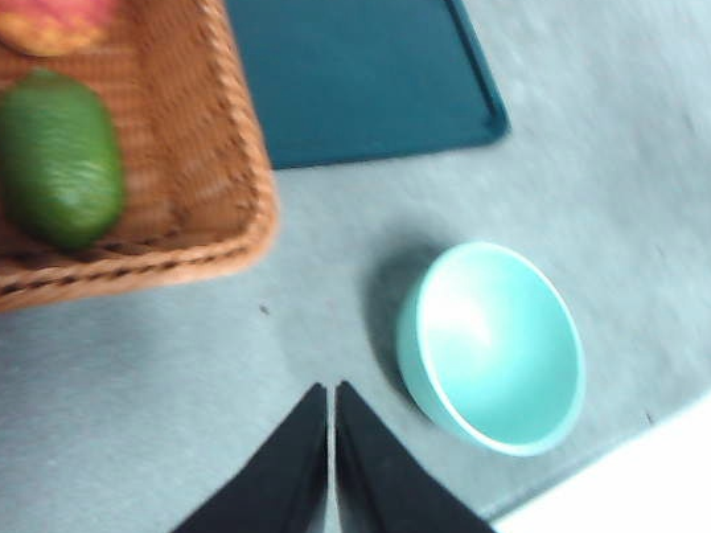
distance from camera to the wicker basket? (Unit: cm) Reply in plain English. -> The estimated depth of the wicker basket from the camera is 31.2 cm.
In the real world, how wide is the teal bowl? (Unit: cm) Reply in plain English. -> The teal bowl is approximately 12.0 cm in width.
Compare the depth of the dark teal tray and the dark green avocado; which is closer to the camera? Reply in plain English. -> Between the dark teal tray and the dark green avocado, the one closer to the camera is the dark green avocado.
